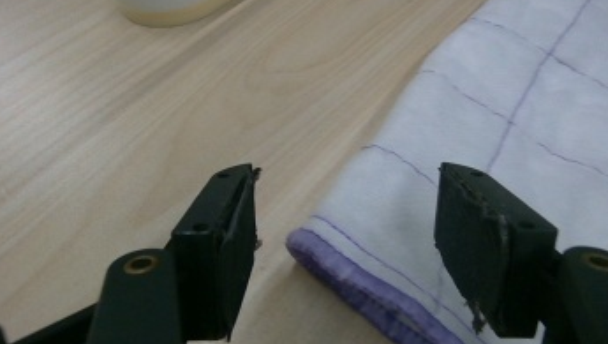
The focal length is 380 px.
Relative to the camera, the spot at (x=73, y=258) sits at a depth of 13.2 centimeters.
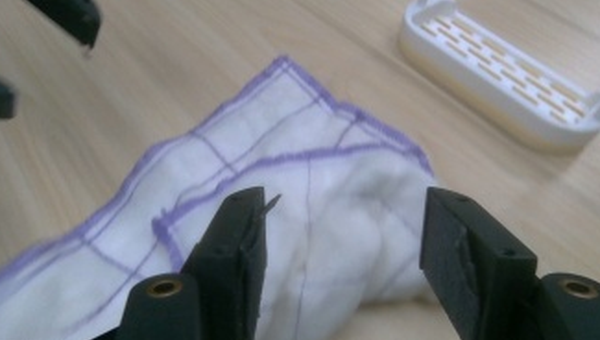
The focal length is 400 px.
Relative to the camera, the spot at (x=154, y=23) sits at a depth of 33.2 centimeters.
